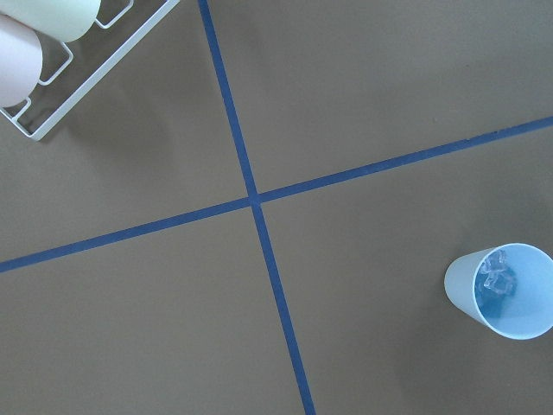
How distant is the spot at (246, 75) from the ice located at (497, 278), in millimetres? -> The Euclidean distance from the ice located at (497, 278) to the spot at (246, 75) measures 325 millimetres.
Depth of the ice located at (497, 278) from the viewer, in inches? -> The estimated depth of the ice located at (497, 278) from the camera is 15.2 inches.
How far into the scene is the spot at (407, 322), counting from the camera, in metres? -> The z-distance from the camera to the spot at (407, 322) is 0.406 metres.
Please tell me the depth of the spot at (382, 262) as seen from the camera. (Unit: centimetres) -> In camera coordinates, the spot at (382, 262) has a depth of 41.1 centimetres.
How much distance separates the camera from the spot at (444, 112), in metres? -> The spot at (444, 112) sits 0.426 metres from the camera.
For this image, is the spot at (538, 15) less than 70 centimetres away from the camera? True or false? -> true
